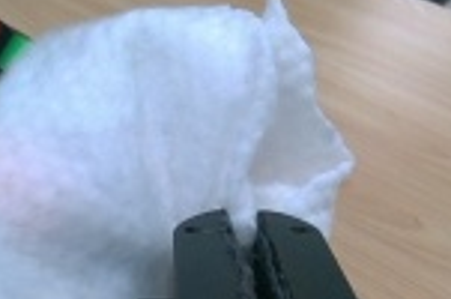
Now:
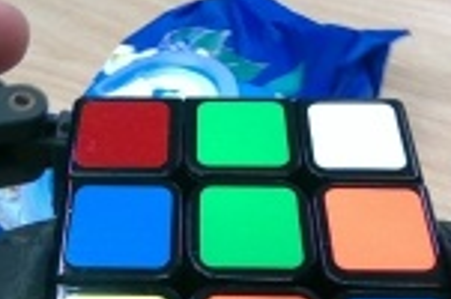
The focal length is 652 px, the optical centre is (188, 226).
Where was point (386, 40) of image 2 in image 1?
hidden
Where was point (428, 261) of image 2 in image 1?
moved
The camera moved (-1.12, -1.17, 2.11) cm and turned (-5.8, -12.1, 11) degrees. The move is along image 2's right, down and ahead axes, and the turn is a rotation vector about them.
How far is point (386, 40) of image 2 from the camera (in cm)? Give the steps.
In image 1: hidden, so can't triangulate
Estimated depth ≈ 25.6 cm
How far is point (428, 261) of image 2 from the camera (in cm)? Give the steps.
In image 1: it moved, so can't triangulate
Estimated depth ≈ 8.4 cm
